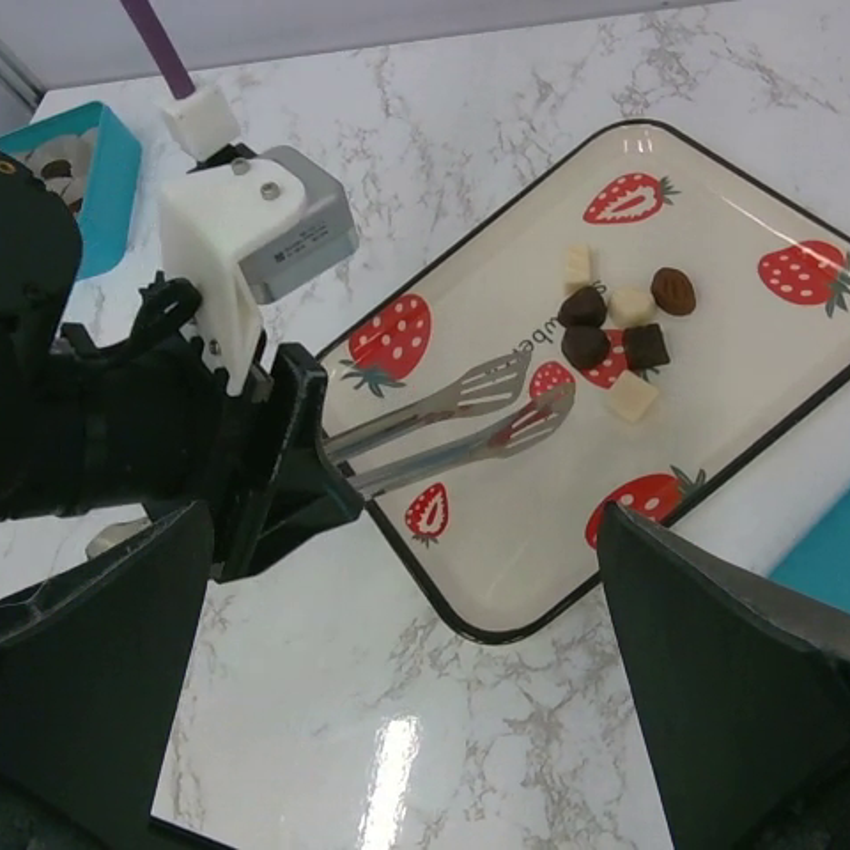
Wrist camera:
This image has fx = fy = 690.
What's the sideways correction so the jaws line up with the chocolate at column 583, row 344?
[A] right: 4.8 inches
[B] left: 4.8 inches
A
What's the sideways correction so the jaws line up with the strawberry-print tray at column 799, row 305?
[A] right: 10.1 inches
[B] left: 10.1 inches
A
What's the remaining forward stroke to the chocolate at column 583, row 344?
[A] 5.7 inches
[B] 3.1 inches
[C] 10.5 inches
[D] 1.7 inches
C
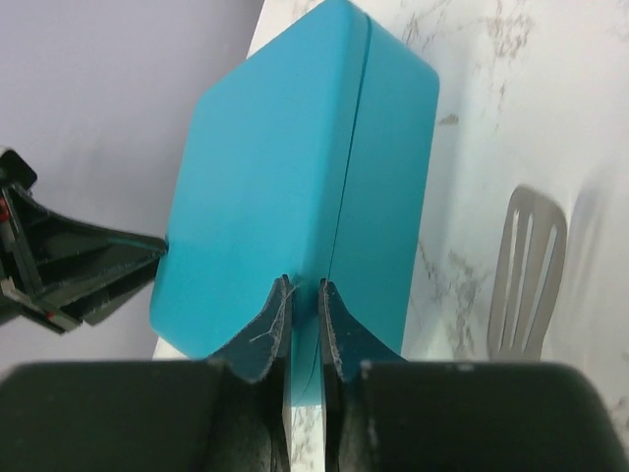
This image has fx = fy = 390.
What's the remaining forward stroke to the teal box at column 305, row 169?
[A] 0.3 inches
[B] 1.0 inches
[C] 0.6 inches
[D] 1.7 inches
D
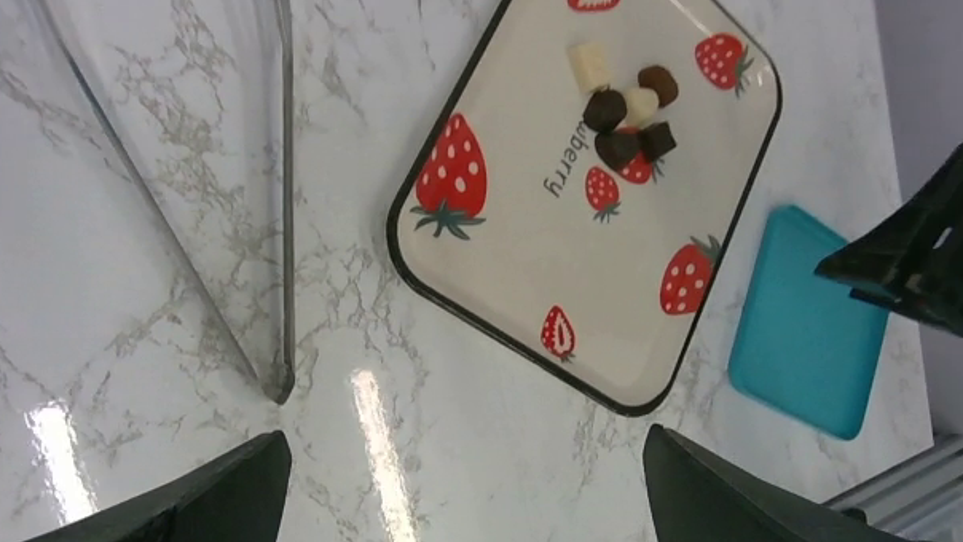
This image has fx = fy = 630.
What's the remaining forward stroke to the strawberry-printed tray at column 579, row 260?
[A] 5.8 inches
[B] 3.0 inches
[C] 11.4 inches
C
